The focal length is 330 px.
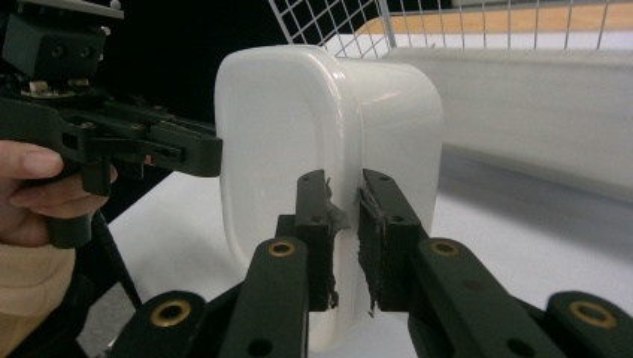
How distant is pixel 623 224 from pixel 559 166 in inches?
2.01

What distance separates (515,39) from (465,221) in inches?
9.37

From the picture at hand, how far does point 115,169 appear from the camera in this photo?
21.2cm

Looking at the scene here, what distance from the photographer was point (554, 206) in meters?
0.230

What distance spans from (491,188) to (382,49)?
0.958 ft

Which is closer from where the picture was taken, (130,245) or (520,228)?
(520,228)

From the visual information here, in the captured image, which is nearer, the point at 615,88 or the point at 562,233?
the point at 562,233

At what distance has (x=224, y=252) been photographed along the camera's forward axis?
0.332 metres

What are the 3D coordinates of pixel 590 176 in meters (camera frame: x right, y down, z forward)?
(0.186, -0.001, 0.219)

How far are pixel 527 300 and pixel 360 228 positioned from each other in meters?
0.160

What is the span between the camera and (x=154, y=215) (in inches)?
17.01

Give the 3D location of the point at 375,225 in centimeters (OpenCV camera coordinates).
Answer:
(1.5, 1.2, 8.4)

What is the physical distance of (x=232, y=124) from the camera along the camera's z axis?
0.605 ft

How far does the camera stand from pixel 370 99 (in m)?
0.140

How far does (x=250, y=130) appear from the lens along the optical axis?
0.176 m

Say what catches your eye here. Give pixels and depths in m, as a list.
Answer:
- container [297,126]: 0.145 m

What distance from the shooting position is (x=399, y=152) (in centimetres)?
16.1

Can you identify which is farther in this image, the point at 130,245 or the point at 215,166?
the point at 130,245
